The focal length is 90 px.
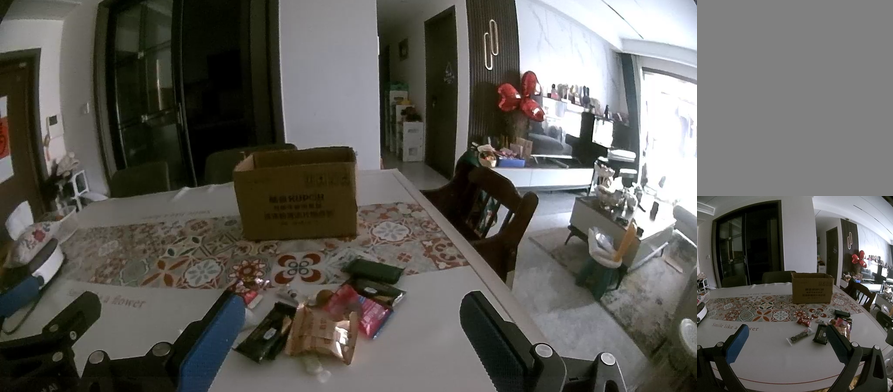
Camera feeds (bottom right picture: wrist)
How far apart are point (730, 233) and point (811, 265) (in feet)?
5.801

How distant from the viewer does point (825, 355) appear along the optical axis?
228 mm

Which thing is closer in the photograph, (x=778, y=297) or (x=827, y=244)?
(x=778, y=297)

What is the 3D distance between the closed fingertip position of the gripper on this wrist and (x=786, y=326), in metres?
0.251

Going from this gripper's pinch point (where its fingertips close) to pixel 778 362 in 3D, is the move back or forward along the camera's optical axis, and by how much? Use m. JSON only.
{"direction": "forward", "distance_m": 0.082}

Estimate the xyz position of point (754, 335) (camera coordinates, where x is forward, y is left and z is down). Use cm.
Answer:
(30.4, 15.0, 15.6)

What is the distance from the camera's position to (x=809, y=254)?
1.534 metres

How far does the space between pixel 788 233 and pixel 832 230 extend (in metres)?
2.243

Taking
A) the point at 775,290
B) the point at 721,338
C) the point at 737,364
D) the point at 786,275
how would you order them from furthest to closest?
1. the point at 786,275
2. the point at 775,290
3. the point at 721,338
4. the point at 737,364

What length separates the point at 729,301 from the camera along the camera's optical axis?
1.828ft

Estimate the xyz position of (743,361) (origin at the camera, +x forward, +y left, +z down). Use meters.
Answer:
(0.193, 0.152, 0.204)

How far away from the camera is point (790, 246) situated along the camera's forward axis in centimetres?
144.0

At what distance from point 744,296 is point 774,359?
0.549m

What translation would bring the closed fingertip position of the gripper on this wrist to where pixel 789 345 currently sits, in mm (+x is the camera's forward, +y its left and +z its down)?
(142, 6, 128)

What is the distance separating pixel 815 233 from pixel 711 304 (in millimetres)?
1783

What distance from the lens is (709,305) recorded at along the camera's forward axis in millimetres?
483

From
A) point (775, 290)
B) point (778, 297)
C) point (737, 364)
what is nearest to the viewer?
point (737, 364)

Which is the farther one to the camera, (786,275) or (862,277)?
(862,277)

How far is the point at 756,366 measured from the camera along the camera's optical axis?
0.187 m

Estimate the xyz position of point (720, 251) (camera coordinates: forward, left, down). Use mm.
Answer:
(1336, 1548, -944)

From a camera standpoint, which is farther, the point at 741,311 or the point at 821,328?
the point at 741,311

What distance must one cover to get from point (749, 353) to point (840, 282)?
9.394 feet

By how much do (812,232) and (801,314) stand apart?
155.0cm

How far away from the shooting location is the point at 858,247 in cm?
216.0

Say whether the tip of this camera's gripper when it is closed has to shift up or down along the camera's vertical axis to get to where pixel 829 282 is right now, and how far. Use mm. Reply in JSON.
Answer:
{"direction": "up", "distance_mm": 105}

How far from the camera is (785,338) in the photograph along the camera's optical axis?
29.8cm

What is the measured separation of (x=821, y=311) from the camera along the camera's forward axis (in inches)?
17.81
